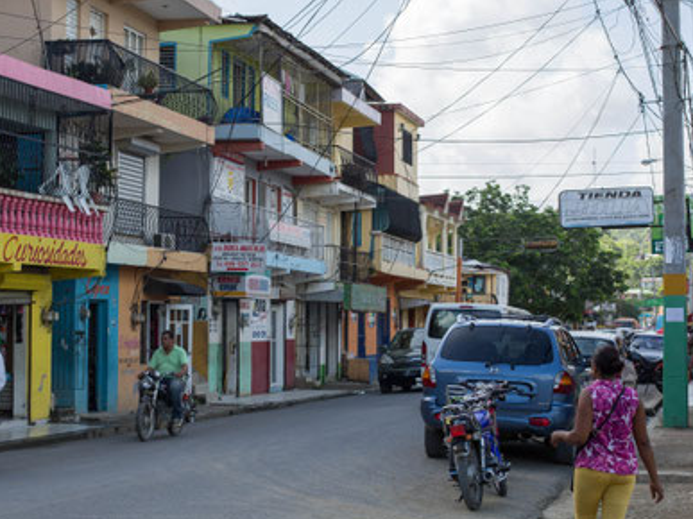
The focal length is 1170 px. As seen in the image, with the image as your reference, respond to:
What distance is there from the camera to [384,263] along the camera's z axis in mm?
46165

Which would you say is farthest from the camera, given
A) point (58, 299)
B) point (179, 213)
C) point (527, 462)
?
point (179, 213)

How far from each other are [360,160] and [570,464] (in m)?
29.4

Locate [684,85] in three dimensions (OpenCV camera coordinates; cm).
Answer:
(678, -350, 2326)

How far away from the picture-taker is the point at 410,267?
5041 cm

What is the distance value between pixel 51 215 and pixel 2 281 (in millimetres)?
1534

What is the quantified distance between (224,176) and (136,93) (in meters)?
6.48

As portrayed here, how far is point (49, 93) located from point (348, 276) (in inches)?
855

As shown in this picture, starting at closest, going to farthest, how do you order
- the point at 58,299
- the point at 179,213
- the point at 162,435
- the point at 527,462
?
the point at 527,462, the point at 162,435, the point at 58,299, the point at 179,213

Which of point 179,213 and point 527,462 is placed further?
point 179,213

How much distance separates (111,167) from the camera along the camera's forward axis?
2583 centimetres

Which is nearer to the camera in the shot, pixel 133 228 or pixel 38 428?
pixel 38 428

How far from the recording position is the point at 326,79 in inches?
1548

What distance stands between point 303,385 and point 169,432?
19.2 metres

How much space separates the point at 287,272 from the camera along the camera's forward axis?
118 feet

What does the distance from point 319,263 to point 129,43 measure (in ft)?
38.9

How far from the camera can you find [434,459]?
50.4ft

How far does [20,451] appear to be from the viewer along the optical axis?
18037 mm

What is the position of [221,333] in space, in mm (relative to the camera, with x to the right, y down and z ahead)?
(-3490, 2067, 32674)

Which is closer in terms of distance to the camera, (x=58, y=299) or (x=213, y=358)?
(x=58, y=299)

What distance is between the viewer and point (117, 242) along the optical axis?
2535 centimetres

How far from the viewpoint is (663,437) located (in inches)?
733

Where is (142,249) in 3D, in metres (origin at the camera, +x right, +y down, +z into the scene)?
(-4.58, -0.22, 26.31)
